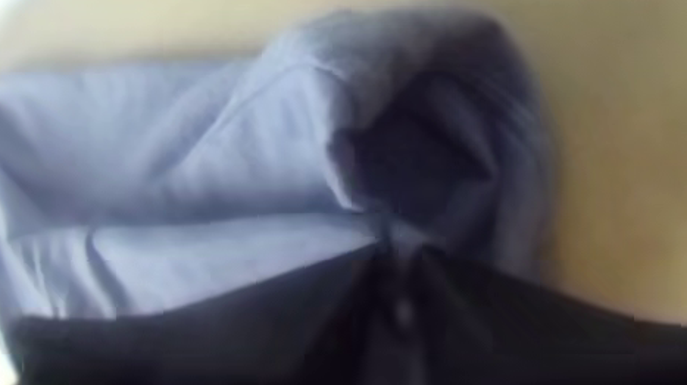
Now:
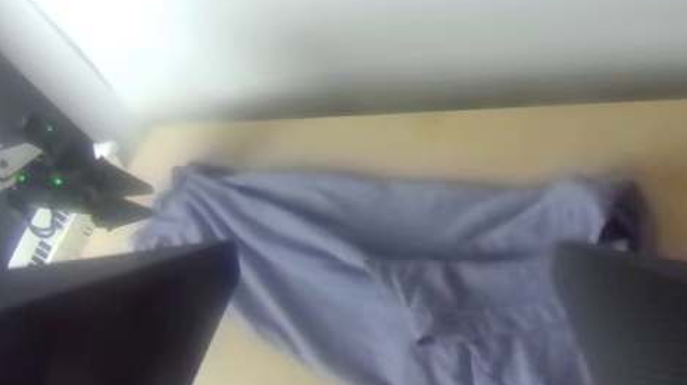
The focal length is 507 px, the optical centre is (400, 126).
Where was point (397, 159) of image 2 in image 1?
[103, 30]
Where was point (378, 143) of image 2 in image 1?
[91, 9]
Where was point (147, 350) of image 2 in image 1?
on the gripper
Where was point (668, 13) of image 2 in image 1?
out of view
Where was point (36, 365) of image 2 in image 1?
on the gripper
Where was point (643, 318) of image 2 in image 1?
on the gripper
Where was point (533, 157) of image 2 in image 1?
out of view
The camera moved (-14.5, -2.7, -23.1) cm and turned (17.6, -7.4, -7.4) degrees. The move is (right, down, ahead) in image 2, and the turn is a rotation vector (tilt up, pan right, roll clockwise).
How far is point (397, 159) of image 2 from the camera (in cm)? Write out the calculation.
Same point in image 1: (103, 30)
Lens distortion: too large to triangulate
Estimated depth: about 54.1 cm
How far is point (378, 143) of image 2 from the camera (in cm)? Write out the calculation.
Same point in image 1: (91, 9)
Lens distortion: too large to triangulate
Estimated depth: about 57.2 cm
